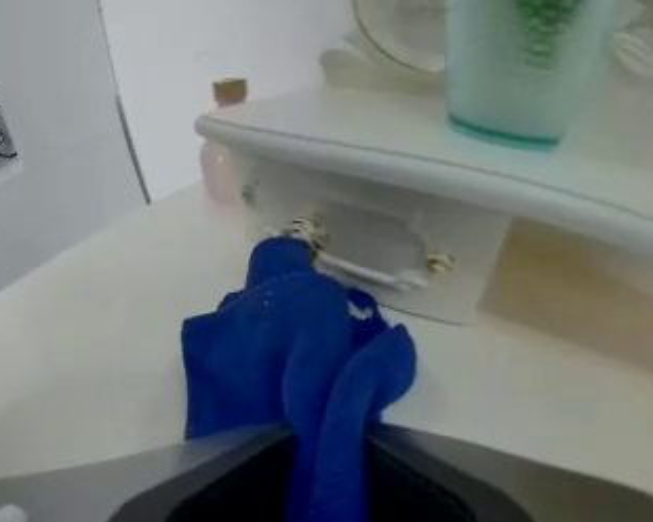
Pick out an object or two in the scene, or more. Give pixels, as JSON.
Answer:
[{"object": "cloth", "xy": [291, 358]}]

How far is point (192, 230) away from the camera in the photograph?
0.863 ft

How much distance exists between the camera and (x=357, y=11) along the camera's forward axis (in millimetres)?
194

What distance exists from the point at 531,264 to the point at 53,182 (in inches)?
32.92

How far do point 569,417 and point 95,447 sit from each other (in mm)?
229

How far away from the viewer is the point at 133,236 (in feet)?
0.86

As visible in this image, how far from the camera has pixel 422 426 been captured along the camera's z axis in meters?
0.13

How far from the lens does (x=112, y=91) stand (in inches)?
23.33

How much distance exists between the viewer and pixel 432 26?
17.2 cm

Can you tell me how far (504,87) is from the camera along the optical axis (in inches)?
4.44

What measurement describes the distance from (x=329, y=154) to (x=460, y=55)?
7.2 cm

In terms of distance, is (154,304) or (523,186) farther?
(154,304)

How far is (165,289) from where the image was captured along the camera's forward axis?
20.6cm

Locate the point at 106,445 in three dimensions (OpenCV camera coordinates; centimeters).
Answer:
(-10.6, 8.8, 12.1)

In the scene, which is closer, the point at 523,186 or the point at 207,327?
the point at 523,186

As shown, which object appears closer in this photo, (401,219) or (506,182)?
(506,182)

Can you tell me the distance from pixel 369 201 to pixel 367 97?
0.11m

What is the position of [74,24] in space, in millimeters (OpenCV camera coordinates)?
(-515, -489, 463)
